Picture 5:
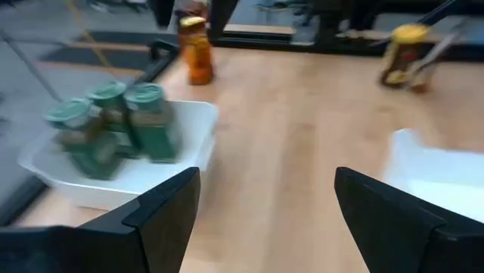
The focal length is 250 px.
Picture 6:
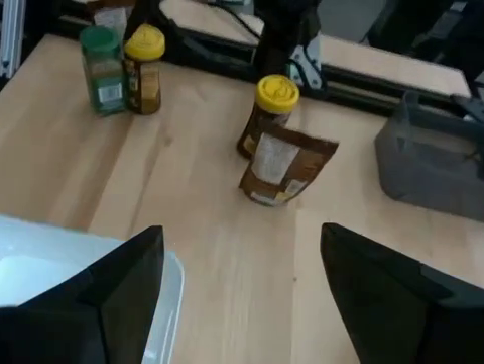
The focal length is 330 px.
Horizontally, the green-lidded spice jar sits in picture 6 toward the left.
